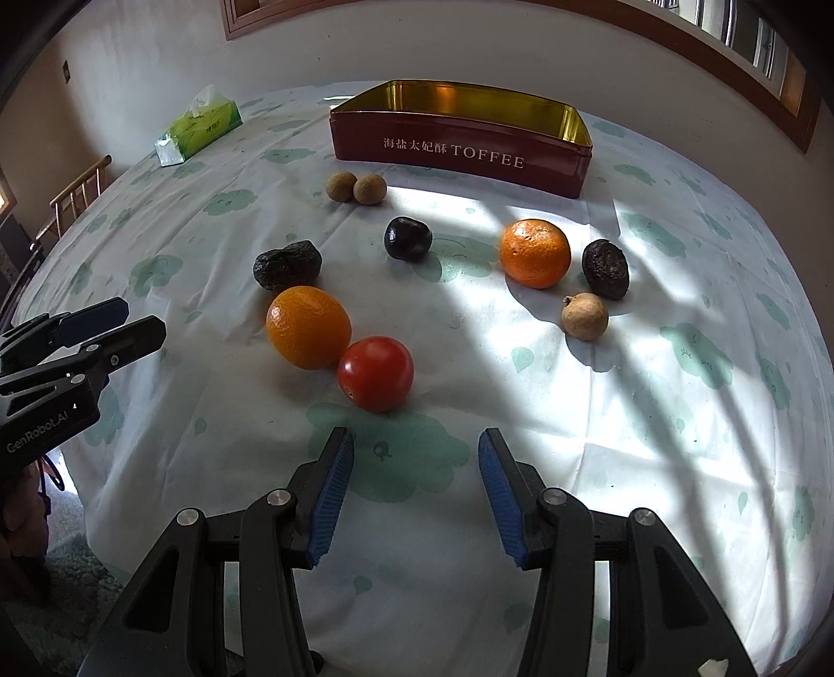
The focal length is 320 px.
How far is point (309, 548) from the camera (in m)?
0.062
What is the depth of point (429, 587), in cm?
9.8
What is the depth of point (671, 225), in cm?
22.0
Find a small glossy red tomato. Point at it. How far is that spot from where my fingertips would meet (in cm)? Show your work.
Where the fingertips would meet: at (418, 442), depth ≈ 12.9 cm
Small glossy red tomato: at (375, 372), depth ≈ 12.0 cm
Forward = object depth − fingertip depth = 12.0 − 12.9 = -0.9 cm
Right of the fingertips ≈ -1.6 cm
Down from the fingertips ≈ -2.9 cm
Distance = √(forward² + right² + down²) = √((-0.9)² + (-1.6)² + (-2.9)²) = 3.4 cm
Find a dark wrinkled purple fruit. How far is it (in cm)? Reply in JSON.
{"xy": [603, 259], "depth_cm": 15.9}
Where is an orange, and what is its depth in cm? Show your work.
Pixel: (308, 325)
Edges: (285, 359), (330, 295)
Size in pixels = √((330 − 285)² + (359 − 295)²) = 78 px
Physical size ≈ 3.4 cm
Depth = focal length × physical size ÷ size in pixels = 320 × 3.4 ÷ 78 = 13.9 cm
